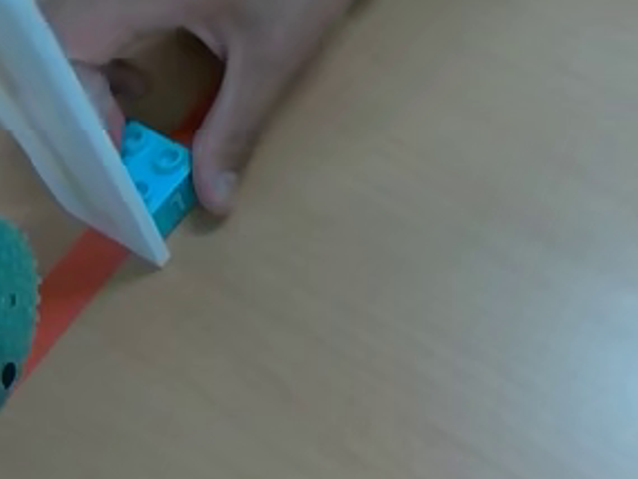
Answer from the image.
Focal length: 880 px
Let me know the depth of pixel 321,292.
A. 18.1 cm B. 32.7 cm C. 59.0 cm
B
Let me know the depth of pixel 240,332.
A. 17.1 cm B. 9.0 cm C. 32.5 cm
C
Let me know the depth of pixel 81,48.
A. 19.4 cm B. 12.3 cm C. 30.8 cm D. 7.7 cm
C
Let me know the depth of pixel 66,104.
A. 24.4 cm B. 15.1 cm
A
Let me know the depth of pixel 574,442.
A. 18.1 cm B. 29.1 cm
B
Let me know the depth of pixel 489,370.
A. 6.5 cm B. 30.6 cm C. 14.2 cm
B
